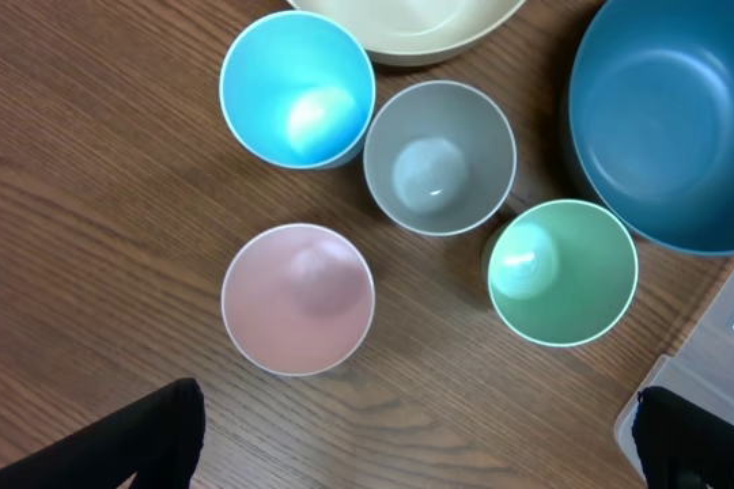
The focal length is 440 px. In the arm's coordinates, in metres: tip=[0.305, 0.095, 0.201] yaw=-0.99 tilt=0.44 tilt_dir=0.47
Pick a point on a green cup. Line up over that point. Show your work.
Green cup: at (559, 258)
Where the gripper would land: (406, 288)
Gap right in the picture ~ 0.105 m
Gap up in the picture ~ 0.021 m
Picture right, in the arm's axes = (cos(yaw), sin(yaw)) = (cos(-0.99), sin(-0.99)) = (0.549, -0.836)
Picture up, in the arm's axes = (-sin(yaw), cos(yaw)) = (0.836, 0.549)
Move = gap right * picture right + gap up * picture up = 0.105 * (0.549, -0.836) + 0.021 * (0.836, 0.549) = (0.075, -0.076) m
Goal = tip + move = (0.305, 0.095) + (0.075, -0.076) = (0.380, 0.019) m
Length of the move = sqrt(0.075**2 + (-0.076)**2) = 0.107 m
Lined up to begin with (within 0.02 m)? 0.107 >= 0.02, so no
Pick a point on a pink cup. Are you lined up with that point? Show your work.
Pink cup: at (299, 296)
Where the gripper would land: (406, 288)
Gap right in the picture ~ -0.072 m
Gap up in the picture ~ -0.006 m
Picture right, in the arm's axes = (cos(yaw), sin(yaw)) = (cos(-0.99), sin(-0.99)) = (0.549, -0.836)
Picture up, in the arm's axes = (-sin(yaw), cos(yaw)) = (0.836, 0.549)
Move = gap right * picture right + gap up * picture up = -0.072 * (0.549, -0.836) + (-0.006) * (0.836, 0.549) = (-0.045, 0.057) m
Goal = tip + move = (0.305, 0.095) + (-0.045, 0.057) = (0.260, 0.152) m
Length of the move = sqrt((-0.045)**2 + 0.057**2) = 0.073 m
Lined up (within 0.02 m)? 0.073 >= 0.02, so no
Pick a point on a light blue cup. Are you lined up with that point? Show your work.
Light blue cup: at (295, 82)
Where the gripper would land: (406, 288)
Gap right in the picture ~ -0.072 m
Gap up in the picture ~ 0.132 m
Picture right, in the arm's axes = (cos(yaw), sin(yaw)) = (cos(-0.99), sin(-0.99)) = (0.549, -0.836)
Picture up, in the arm's axes = (-sin(yaw), cos(yaw)) = (0.836, 0.549)
Move = gap right * picture right + gap up * picture up = -0.072 * (0.549, -0.836) + 0.132 * (0.836, 0.549) = (0.071, 0.133) m
Goal = tip + move = (0.305, 0.095) + (0.071, 0.133) = (0.376, 0.228) m
Length of the move = sqrt(0.071**2 + 0.133**2) = 0.151 m
Lined up (within 0.02 m)? 0.151 >= 0.02, so no
